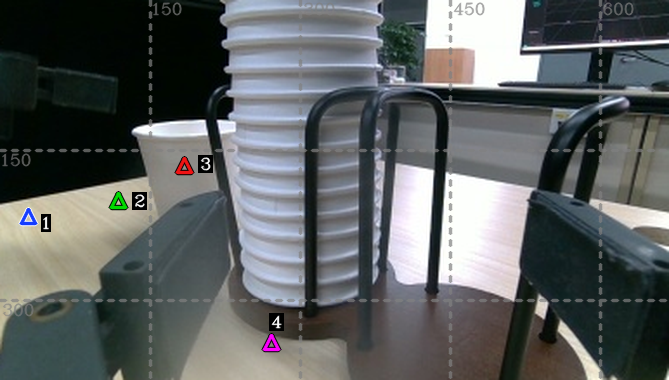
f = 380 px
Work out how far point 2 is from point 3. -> 7.6 in
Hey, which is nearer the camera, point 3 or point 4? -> point 4
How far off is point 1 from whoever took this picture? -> 15.3 in
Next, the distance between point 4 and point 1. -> 13.4 in
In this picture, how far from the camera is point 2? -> 16.8 in
